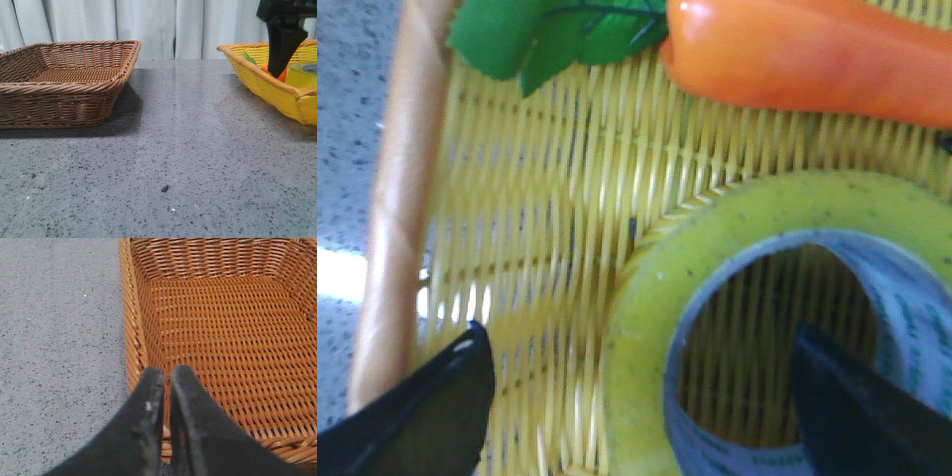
* **forward reach from the jaw tips to the brown wicker basket located at (138, 334):** 16.3 centimeters
* **the brown wicker basket located at (138, 334) L/R of the gripper:** left
